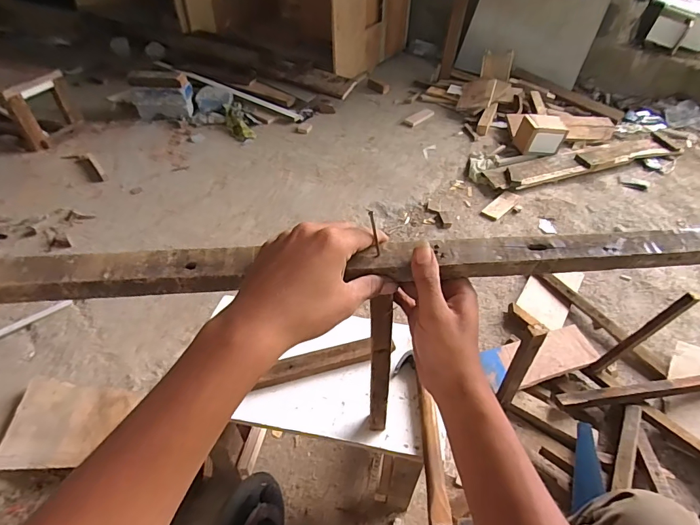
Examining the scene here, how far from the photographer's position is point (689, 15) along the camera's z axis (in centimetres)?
170.4

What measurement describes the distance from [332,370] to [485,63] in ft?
5.846

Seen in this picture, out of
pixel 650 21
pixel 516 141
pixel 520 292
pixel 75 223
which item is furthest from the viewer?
pixel 650 21

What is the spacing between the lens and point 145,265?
1.093 ft

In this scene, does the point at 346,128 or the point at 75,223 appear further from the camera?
the point at 346,128

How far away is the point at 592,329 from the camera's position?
1014 millimetres

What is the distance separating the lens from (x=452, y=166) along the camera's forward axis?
1502 mm

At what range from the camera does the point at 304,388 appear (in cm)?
63.6

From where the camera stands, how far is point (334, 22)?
173.1 cm

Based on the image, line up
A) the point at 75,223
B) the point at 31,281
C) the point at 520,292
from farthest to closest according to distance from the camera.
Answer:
the point at 75,223 > the point at 520,292 > the point at 31,281

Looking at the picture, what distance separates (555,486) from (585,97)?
1.790m

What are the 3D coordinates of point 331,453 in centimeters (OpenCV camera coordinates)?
(-3.4, 38.7, 82.3)

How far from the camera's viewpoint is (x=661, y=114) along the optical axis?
1.788 m

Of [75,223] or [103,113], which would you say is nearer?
[75,223]

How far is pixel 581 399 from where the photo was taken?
2.690 feet

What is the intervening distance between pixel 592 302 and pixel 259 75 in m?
1.690

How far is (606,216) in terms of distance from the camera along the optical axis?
4.420ft

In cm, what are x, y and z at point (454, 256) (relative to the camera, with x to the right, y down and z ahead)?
(9.1, -0.5, 34.5)

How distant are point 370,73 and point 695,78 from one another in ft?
5.095

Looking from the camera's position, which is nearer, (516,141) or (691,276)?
(691,276)

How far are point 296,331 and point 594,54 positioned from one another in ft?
7.689

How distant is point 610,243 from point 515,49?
1910 millimetres

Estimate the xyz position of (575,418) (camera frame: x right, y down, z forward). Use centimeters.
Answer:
(49.1, 33.9, 83.6)
